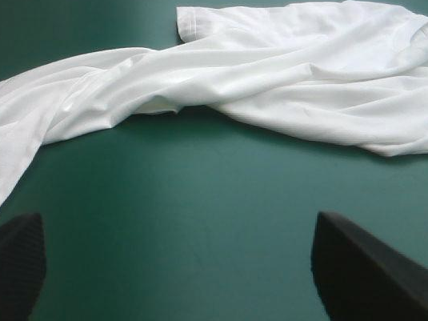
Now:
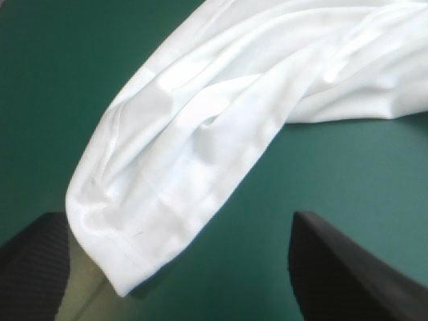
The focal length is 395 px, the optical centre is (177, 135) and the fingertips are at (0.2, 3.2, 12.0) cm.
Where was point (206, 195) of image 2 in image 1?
out of view
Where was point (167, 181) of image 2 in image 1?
out of view
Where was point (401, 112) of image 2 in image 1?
[115, 122]
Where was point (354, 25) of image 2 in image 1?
[75, 83]
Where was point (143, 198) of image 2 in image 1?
out of view
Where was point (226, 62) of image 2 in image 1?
out of view
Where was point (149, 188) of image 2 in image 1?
out of view
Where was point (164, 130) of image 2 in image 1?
out of view
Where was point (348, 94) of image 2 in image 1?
[79, 117]
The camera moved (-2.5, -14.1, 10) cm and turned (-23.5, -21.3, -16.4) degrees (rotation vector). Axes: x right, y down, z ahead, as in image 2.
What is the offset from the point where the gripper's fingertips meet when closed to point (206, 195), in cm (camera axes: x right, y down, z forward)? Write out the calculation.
Match in image 1: out of view, so can't triangulate
Estimated depth ~ 21.5 cm
Right of the camera = (x - centre x) * depth / focal length = (206 - 177) * 21.5 / 395 = 1.6 cm
Down from the camera = (y - centre y) * depth / focal length = (195 - 135) * 21.5 / 395 = 3.3 cm
From the fingertips = (right, down, depth) - fingertips = (1.6, 3.3, 21.5) - (0.2, 3.2, 12.0) = (1.4, 0.1, 9.5) cm
Would the fingertips close on that exact spot? no
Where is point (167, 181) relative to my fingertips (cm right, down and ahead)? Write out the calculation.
Match in image 1: out of view, so can't triangulate
Estimated depth ~ 21.9 cm
Right of the camera = (x - centre x) * depth / focal length = (167 - 177) * 21.9 / 395 = -0.6 cm
Down from the camera = (y - centre y) * depth / focal length = (181 - 135) * 21.9 / 395 = 2.6 cm
From the fingertips = (right, down, depth) - fingertips = (-0.6, 2.6, 21.9) - (0.2, 3.2, 12.0) = (-0.8, -0.6, 9.9) cm
Would the fingertips close on that exact spot? no
